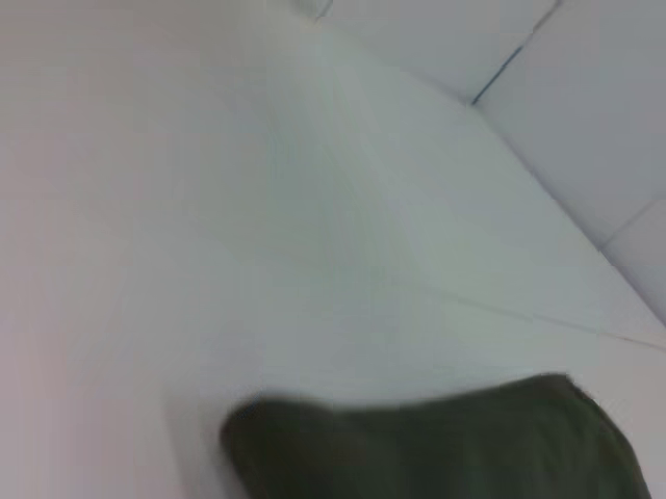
The depth of the spot at (152,191) is 39.2 cm.
The depth of the spot at (568,202) is 100.3 cm.
The depth of the spot at (400,394) is 38.2 cm.
The depth of the spot at (480,47) is 106.0 cm.
The depth of the spot at (216,166) is 46.1 cm.
The depth of the spot at (542,125) is 105.5 cm.
The camera is separated from the spot at (25,237) by 30.5 cm.
